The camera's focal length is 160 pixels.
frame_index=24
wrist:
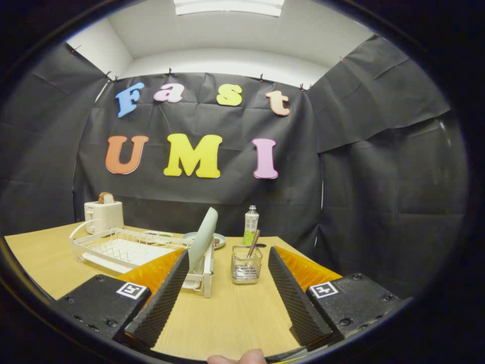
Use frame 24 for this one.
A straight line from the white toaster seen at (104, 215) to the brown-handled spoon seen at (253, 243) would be 61.2cm long.
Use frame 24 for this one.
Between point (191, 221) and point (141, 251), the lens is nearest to point (141, 251).
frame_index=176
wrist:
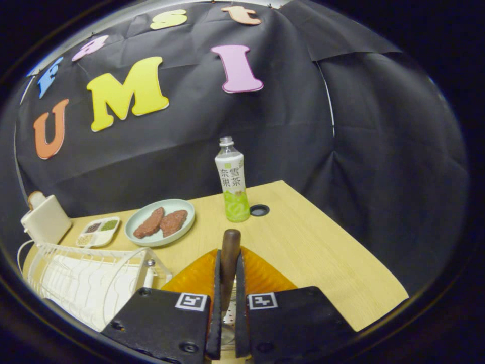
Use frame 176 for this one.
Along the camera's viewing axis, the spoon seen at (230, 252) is 11.7cm out.
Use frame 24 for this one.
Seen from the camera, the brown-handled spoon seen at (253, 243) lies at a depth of 41.6cm.
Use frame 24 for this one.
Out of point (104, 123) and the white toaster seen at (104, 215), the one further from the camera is point (104, 123).
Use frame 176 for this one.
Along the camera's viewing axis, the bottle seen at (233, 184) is 35.8cm out.
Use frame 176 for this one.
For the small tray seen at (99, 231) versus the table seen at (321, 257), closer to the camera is the table.
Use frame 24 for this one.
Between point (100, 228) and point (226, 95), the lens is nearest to point (100, 228).
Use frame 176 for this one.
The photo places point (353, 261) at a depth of 21.2cm.
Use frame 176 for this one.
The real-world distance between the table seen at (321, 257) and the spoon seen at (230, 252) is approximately 22.6cm.
